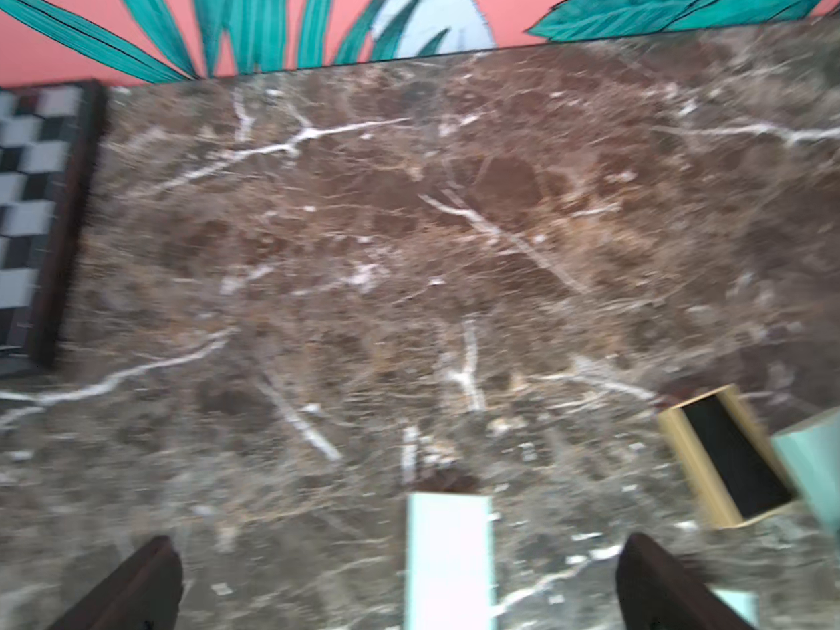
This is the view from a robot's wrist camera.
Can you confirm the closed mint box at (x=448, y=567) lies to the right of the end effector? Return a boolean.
true
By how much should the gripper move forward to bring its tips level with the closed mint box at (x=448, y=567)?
11.9 cm
